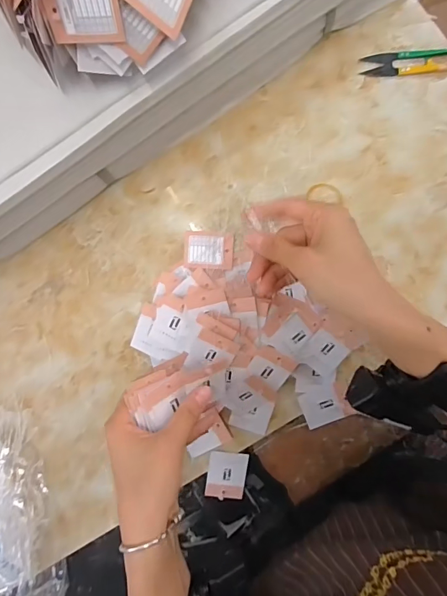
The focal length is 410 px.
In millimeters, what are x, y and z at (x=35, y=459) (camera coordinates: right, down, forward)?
(-197, 167, 432)

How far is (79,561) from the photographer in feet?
1.493

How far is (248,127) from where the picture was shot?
41.7cm

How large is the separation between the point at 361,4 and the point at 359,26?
21mm

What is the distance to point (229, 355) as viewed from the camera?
0.385 m

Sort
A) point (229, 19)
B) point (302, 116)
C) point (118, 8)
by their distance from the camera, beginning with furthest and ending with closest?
point (302, 116) > point (229, 19) > point (118, 8)

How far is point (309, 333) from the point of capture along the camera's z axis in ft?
1.306

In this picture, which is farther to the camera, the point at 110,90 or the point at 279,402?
the point at 279,402

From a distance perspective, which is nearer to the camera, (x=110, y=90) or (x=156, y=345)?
(x=110, y=90)

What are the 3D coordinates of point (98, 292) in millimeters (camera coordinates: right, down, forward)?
(-134, -7, 435)

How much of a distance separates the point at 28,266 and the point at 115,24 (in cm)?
26.9

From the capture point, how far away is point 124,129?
0.352 metres

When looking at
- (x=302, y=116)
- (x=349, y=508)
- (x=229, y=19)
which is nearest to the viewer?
(x=229, y=19)

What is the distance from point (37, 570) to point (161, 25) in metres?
0.516

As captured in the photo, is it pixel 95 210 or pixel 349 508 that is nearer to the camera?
pixel 349 508

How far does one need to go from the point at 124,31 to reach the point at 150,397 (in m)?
0.280

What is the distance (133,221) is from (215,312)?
0.139 meters

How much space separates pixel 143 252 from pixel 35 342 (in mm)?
152

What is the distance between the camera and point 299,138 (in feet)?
1.369

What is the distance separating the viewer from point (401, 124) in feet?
1.342

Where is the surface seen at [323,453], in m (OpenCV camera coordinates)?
(0.098, 0.153, 0.426)

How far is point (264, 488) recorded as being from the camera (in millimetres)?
438

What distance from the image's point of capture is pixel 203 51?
320 mm
